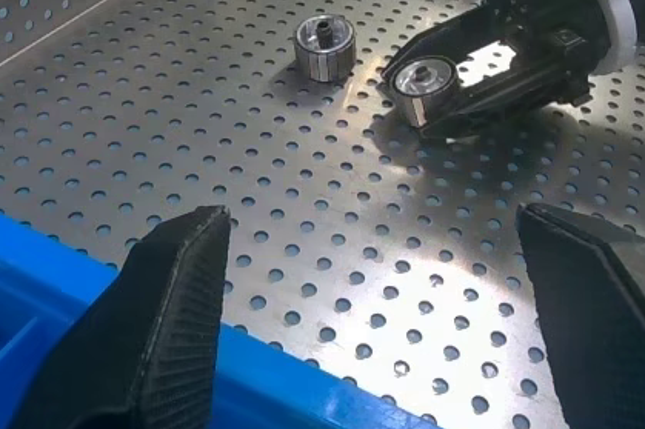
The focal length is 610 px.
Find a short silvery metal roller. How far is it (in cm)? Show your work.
Location: (327, 37)
Edge pixels: (324, 14), (324, 82)
Apparent size = 82 - 14 = 68 px
True size ~ 3.7 cm
Depth = focal length * true size / apparent size = 610 * 3.7 / 68 = 33.2 cm
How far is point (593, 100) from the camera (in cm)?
34.8
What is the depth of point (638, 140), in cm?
32.9
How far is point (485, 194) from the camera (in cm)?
28.7
